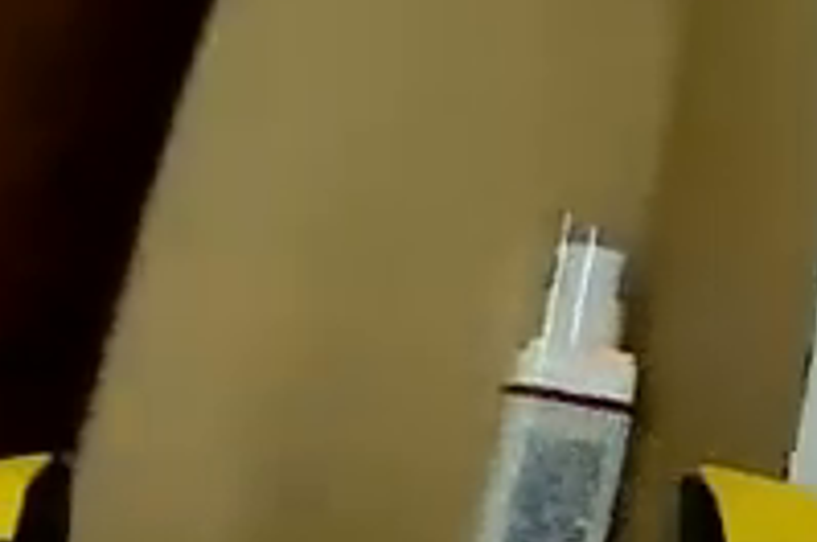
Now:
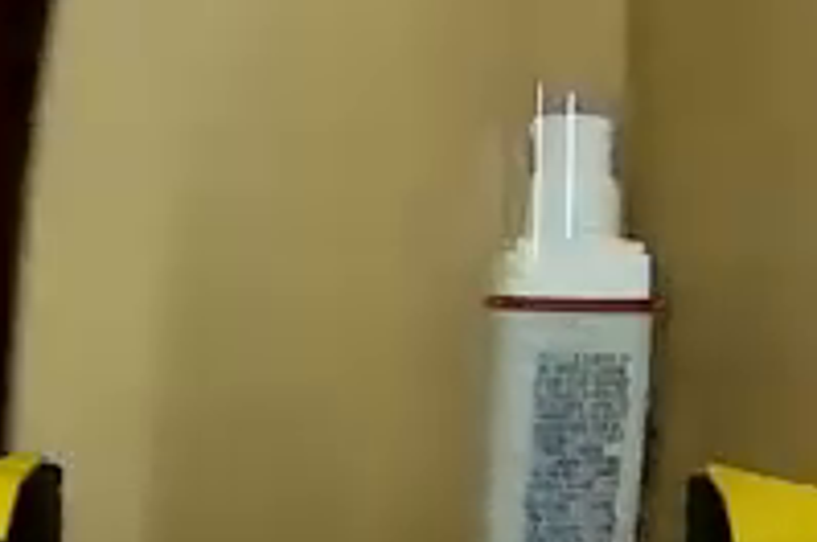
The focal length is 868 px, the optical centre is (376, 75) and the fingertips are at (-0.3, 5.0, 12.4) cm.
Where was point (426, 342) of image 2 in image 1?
[448, 415]
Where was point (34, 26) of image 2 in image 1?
[172, 93]
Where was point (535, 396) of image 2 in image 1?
[522, 467]
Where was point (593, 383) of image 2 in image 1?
[572, 464]
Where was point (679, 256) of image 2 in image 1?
[661, 371]
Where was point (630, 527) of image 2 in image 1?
out of view
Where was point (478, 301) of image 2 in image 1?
[493, 387]
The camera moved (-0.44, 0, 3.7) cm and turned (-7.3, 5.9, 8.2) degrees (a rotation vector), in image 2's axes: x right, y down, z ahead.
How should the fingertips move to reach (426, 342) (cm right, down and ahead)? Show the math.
Match in image 1: (448, 415)
Lens distortion: too large to triangulate
Depth by eye ≈ 16.7 cm
Right of the camera ≈ 1.0 cm
Down from the camera ≈ 5.3 cm
From the fingertips = (right, down, depth) - fingertips = (1.0, 5.3, 16.7) - (-0.3, 5.0, 12.4) = (1.3, 0.3, 4.3) cm
If I closed now, would that point be between the fingertips? no
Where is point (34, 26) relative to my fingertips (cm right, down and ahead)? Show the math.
Match in image 1: (172, 93)
Lens distortion: too large to triangulate
Depth by eye ≈ 17.3 cm
Right of the camera ≈ -7.2 cm
Down from the camera ≈ -1.0 cm
From the fingertips = (right, down, depth) - fingertips = (-7.2, -1.0, 17.3) - (-0.3, 5.0, 12.4) = (-6.9, -6.0, 4.9) cm
If I closed now, would that point be between the fingertips? no
